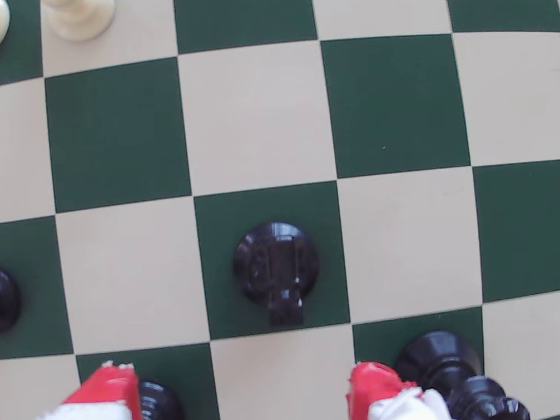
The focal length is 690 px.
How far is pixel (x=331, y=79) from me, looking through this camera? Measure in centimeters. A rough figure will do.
18 centimeters
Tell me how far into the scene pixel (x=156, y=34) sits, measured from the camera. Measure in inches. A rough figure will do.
7 inches
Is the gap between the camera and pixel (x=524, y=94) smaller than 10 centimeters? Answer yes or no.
No
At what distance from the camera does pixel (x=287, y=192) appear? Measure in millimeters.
177 millimeters
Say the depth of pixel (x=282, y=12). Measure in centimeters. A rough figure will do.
18 centimeters
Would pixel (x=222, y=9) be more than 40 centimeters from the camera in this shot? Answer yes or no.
No
